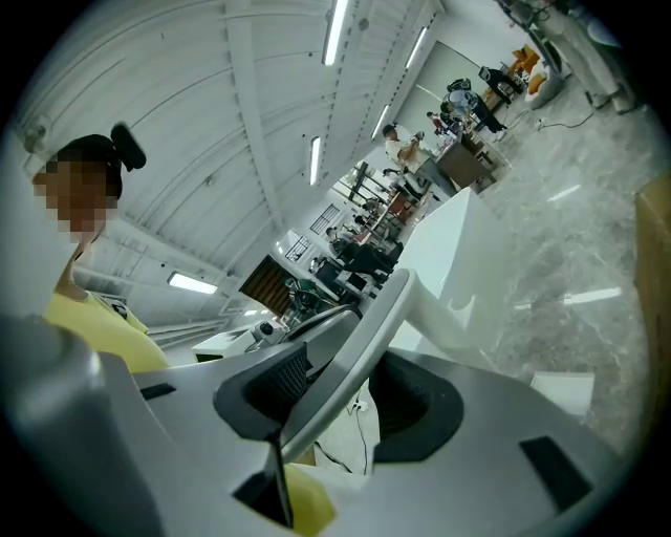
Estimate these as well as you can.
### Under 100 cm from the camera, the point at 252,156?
No.

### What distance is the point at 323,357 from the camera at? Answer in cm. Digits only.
13.1

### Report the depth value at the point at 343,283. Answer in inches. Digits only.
141.0

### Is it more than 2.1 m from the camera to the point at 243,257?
Yes.

